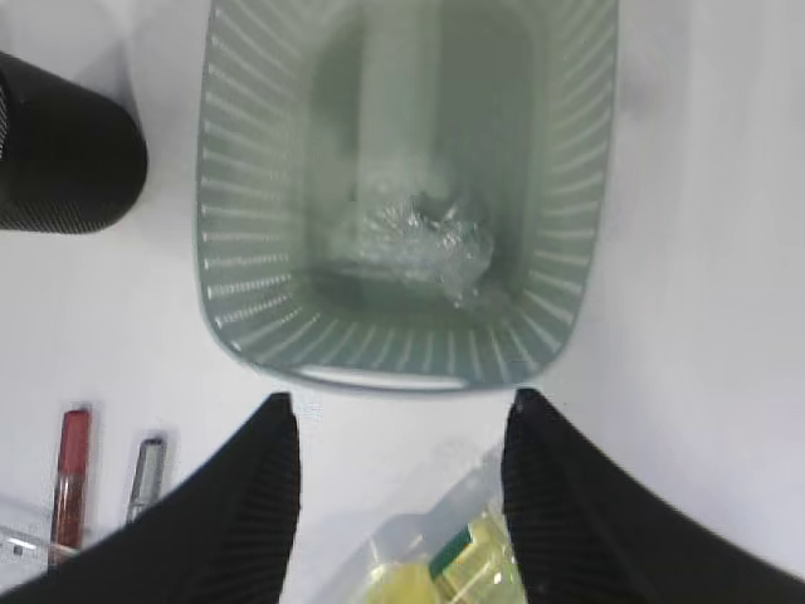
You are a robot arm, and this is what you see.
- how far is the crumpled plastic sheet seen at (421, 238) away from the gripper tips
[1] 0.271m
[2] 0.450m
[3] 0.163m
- [3] 0.163m
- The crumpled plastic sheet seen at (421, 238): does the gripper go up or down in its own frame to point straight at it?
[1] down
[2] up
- [1] down
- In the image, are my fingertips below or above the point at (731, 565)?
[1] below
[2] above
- [2] above
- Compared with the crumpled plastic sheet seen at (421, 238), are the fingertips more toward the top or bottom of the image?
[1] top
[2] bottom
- [2] bottom
